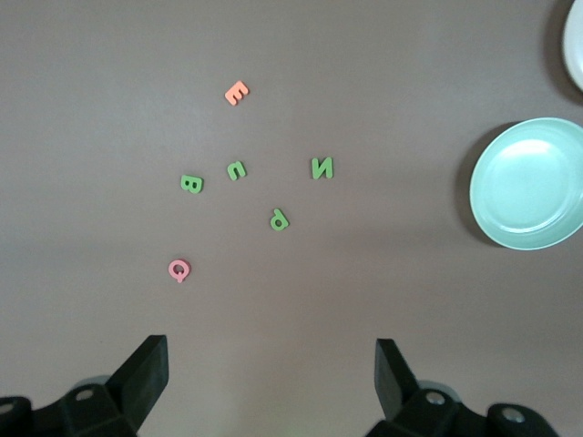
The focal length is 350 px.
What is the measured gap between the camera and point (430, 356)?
2.008ft

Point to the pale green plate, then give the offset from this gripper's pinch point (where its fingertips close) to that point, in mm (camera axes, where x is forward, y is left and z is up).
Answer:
(530, 185), offset (378, -377, 120)

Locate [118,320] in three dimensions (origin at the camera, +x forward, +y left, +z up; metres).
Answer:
(0.601, 0.301, -0.169)

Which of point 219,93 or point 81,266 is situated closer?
point 219,93

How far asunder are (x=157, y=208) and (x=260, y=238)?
17.2cm

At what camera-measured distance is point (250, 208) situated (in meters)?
0.559

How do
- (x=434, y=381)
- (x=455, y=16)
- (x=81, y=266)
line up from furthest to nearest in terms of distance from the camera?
(x=434, y=381)
(x=81, y=266)
(x=455, y=16)

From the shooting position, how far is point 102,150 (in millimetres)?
541

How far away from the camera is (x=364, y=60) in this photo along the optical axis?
0.513 m

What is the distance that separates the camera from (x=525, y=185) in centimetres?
54.3

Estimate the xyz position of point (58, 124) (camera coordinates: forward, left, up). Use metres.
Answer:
(0.533, 0.359, 0.149)

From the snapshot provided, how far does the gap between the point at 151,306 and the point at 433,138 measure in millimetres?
530

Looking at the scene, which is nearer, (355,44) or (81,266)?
(355,44)

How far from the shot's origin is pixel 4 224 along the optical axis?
566 mm

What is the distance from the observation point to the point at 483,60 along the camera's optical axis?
0.512 metres

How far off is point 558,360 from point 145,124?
0.797 metres

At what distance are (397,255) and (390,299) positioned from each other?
0.257 ft

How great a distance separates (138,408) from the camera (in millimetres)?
124
